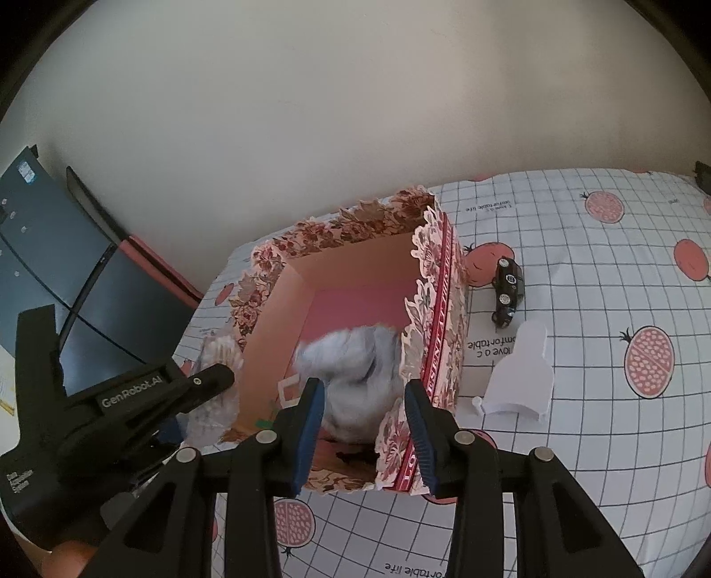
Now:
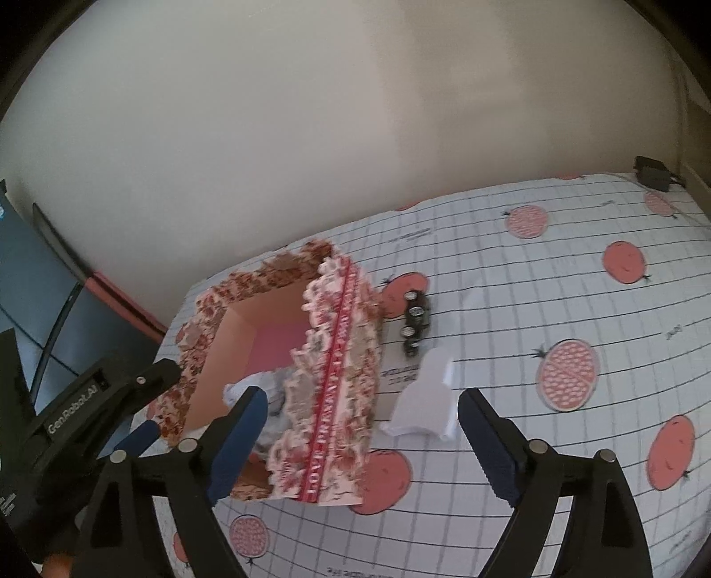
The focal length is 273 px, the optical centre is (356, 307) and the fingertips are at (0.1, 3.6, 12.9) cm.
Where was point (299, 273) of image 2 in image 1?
[382, 227]
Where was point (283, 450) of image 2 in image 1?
[392, 425]
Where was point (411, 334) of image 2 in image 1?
[508, 302]
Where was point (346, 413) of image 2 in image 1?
[445, 383]
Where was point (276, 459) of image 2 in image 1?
[384, 437]
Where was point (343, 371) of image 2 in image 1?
[445, 334]
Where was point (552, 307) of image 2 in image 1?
[635, 292]
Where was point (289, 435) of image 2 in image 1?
[400, 405]
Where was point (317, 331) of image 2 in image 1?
[425, 283]
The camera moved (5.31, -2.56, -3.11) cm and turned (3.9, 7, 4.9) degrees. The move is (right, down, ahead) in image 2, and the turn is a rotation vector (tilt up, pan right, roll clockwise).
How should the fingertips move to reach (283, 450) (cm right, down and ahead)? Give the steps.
In image 1: (392, 425)
Lens distortion: too large to triangulate
Depth by eye ≈ 15.1 cm
Right of the camera ≈ -4.6 cm
Down from the camera ≈ 9.0 cm
Offset = (right, down, depth) - fingertips = (-4.6, 9.0, 15.1) - (0.1, 3.6, 12.9) = (-4.7, 5.4, 2.2) cm
Between the fingers? no
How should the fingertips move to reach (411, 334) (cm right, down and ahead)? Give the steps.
In image 1: (508, 302)
Lens distortion: too large to triangulate
Depth by eye ≈ 25.8 cm
Right of the camera ≈ 5.4 cm
Down from the camera ≈ 2.6 cm
Offset = (right, down, depth) - fingertips = (5.4, 2.6, 25.8) - (0.1, 3.6, 12.9) = (5.3, -1.0, 12.9) cm
Between the fingers? no
